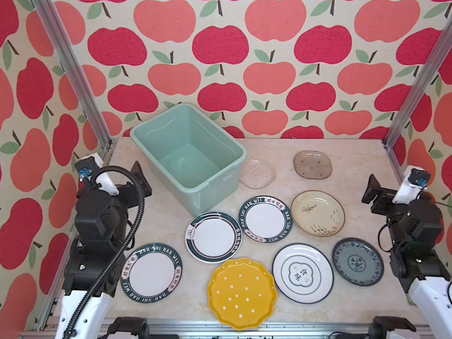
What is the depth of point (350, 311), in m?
0.82
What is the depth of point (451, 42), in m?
0.92
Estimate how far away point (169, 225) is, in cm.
98.5
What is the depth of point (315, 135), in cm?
124.3
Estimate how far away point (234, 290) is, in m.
0.84
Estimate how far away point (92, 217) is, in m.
0.47
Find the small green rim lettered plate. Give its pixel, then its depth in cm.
(263, 219), 101.2 cm
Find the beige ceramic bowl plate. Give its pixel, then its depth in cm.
(315, 212), 101.4 cm
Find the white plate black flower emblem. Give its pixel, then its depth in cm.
(302, 272), 87.8 cm
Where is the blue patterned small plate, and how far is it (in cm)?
(357, 261), 90.1 cm
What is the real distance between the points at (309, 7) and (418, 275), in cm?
76.7
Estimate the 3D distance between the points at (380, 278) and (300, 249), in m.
0.24
